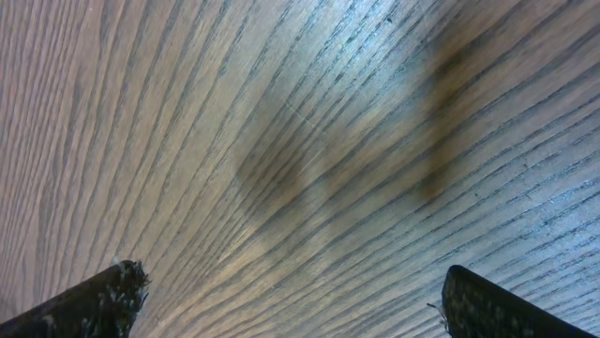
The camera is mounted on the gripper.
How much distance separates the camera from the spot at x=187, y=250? 175 mm
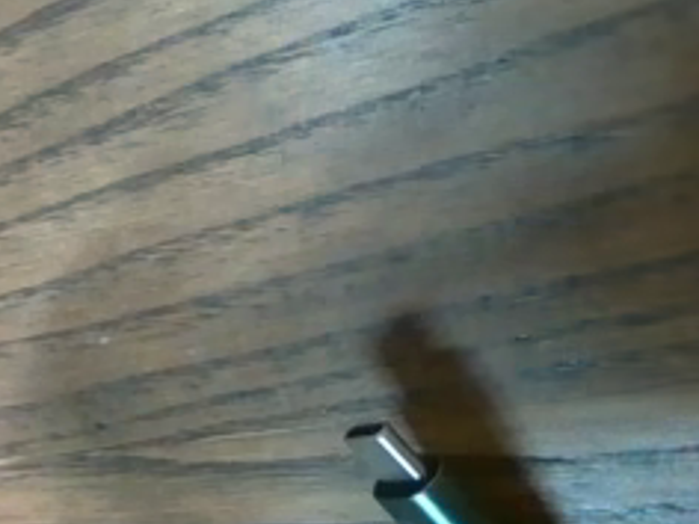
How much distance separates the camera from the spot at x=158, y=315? 127 mm
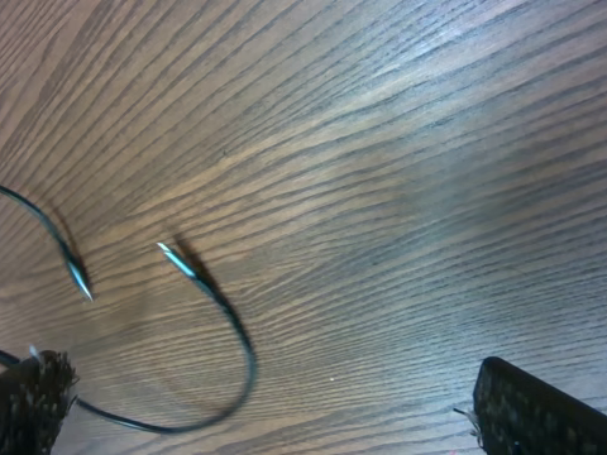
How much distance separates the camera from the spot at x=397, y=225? 198 mm
